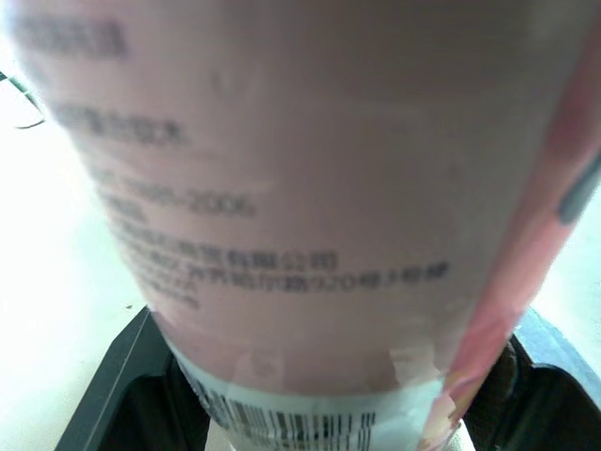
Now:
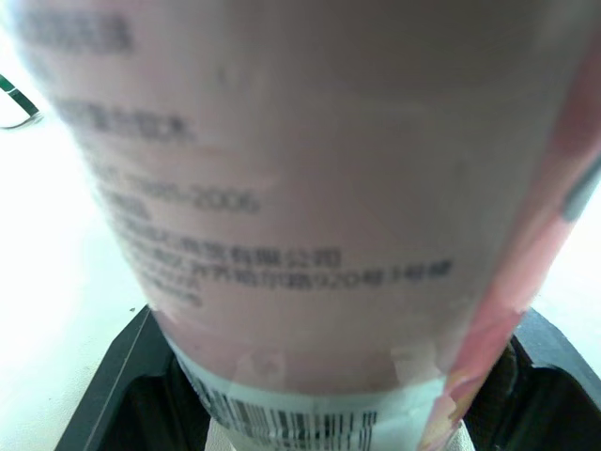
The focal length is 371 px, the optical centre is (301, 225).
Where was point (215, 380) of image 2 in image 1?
[214, 381]
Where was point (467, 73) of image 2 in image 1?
[464, 74]
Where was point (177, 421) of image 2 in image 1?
on the gripper
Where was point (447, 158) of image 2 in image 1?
[444, 157]
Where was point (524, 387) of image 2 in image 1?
on the gripper
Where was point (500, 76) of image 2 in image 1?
[497, 78]
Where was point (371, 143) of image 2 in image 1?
[369, 141]
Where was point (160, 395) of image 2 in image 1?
on the gripper
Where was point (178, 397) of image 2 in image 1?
on the gripper
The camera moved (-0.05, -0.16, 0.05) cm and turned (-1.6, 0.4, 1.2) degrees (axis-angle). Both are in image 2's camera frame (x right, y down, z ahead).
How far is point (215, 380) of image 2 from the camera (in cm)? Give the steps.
Match in image 1: (214, 381)
Lens distortion: small
With the camera's turn undone = (214, 381) rotated by (1.6, -0.4, -1.2) degrees = (215, 371)
Shift in y = 371 − 380 = -9 px, too small to triangulate
Depth by eye ≈ 5.8 cm
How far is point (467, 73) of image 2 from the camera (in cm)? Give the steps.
Match in image 1: (464, 74)
Lens distortion: small
With the camera's turn undone = (464, 74) rotated by (1.6, -0.4, -1.2) degrees = (460, 59)
Shift in y = 59 − 73 = -14 px
Pixels from centre = 59 − 225 = -166 px
Depth = (focal length × move down − pixels from centre × move ahead) ÷ shift = (371 × (-0.16) − (-166) × 0.05) ÷ (-14) = (-59.36 − (-8.3)) ÷ (-14) = -51.06 ÷ (-14) = 3.6 cm
